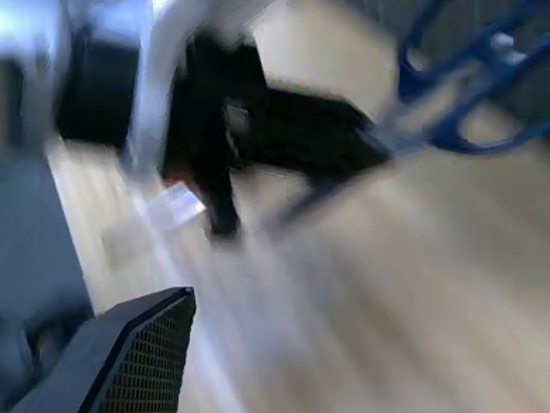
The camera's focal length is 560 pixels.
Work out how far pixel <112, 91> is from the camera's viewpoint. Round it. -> Around 22 cm.
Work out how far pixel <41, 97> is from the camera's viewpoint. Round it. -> Around 22 cm.
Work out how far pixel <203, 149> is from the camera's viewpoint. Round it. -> Around 24 cm.
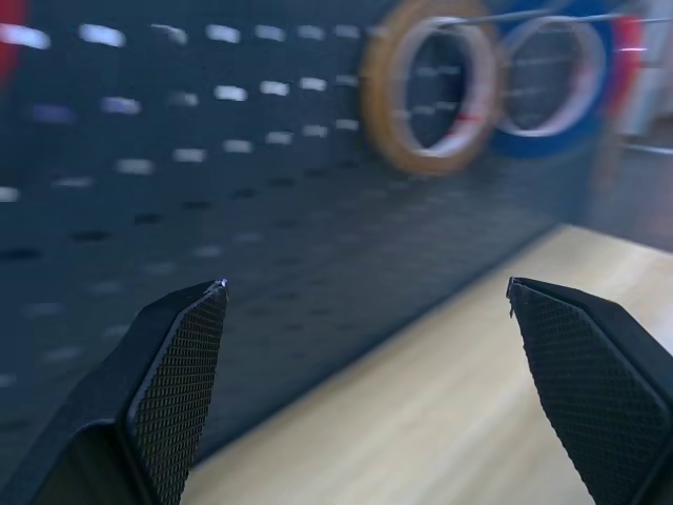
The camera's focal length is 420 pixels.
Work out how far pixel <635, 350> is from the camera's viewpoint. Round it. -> Around 7 cm.
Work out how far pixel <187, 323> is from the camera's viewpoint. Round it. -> Around 8 cm.
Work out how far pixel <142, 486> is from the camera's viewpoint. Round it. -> Around 6 cm.
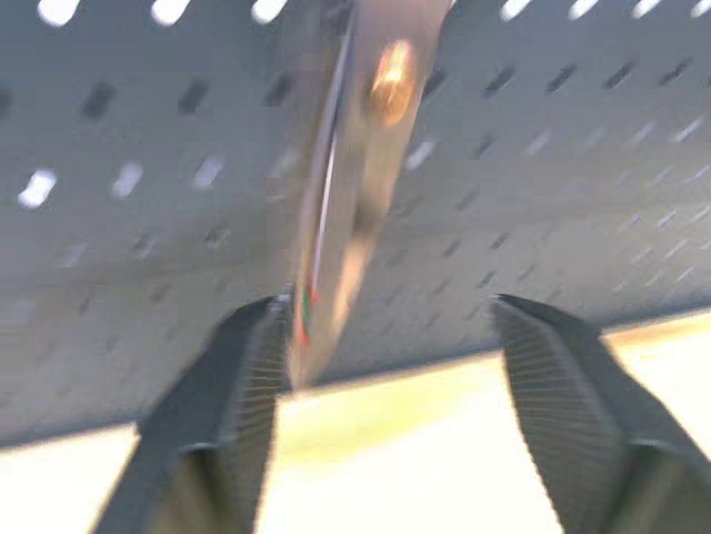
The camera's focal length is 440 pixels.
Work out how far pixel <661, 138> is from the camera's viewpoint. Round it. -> Around 15 cm.
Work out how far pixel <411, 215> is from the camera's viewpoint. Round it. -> Around 14 cm.
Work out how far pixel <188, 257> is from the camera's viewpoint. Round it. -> Around 13 cm.
